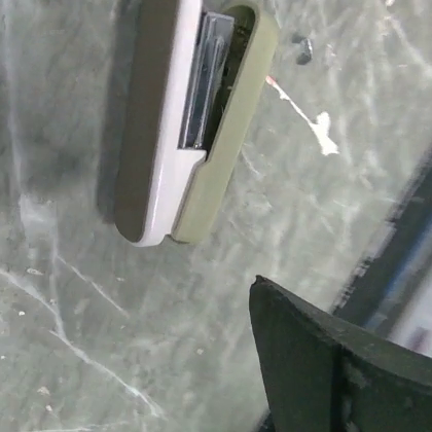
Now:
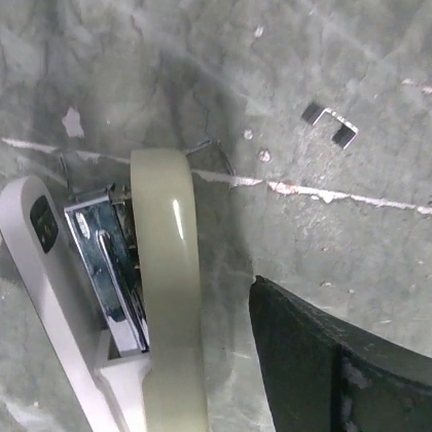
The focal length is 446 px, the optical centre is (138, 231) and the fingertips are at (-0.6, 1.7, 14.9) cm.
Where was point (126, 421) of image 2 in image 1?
[169, 204]
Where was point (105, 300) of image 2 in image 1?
[194, 97]
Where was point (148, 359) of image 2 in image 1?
[204, 156]
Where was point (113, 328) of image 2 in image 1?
[189, 122]
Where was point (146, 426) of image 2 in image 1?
[178, 209]
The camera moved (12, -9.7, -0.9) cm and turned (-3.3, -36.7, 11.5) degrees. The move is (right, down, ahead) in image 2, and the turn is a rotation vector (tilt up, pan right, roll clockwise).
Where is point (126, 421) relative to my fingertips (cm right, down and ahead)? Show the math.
Match in image 1: (169, 204)
Lens distortion: small
Corrected for the turn = (169, 204) rotated by (3.3, 36.7, -11.5) degrees = (508, 122)
Parallax in x = 508 - 126 = 382 px
Pixels from centre = 508 - 138 = 370 px
Depth = (focal length * move right - pixels from centre * move ahead) / parallax = (446 * 12 - 370 * (-0.9)) / 382 = (5352 - (-333)) / 382 = 5685 / 382 = 14.9 cm
Right of the camera = (x - centre x) * depth / focal length = (126 - 138) * 14.9 / 446 = -0.4 cm
Down from the camera = (y - centre y) * depth / focal length = (421 - 231) * 14.9 / 446 = 6.3 cm
Offset = (right, down, depth) - fingertips = (-0.4, 6.3, 14.9) - (-0.6, 1.7, 14.9) = (0.2, 4.6, 0.0) cm
Would the fingertips close on that exact spot? no
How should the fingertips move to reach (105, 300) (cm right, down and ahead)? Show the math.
Match in image 1: (194, 97)
Lens distortion: small
Corrected for the turn = (194, 97) rotated by (3.3, 36.7, -11.5) degrees = (521, -33)
Parallax in x = 521 - 105 = 416 px
Pixels from centre = 521 - 138 = 383 px
Depth = (focal length * move right - pixels from centre * move ahead) / parallax = (446 * 12 - 383 * (-0.9)) / 416 = (5352 - (-344.7)) / 416 = 5696.7 / 416 = 13.7 cm
Right of the camera = (x - centre x) * depth / focal length = (105 - 138) * 13.7 / 446 = -1.0 cm
Down from the camera = (y - centre y) * depth / focal length = (300 - 231) * 13.7 / 446 = 2.1 cm
Offset = (right, down, depth) - fingertips = (-1.0, 2.1, 13.7) - (-0.6, 1.7, 14.9) = (-0.4, 0.4, -1.2) cm
Would the fingertips close on that exact spot? yes
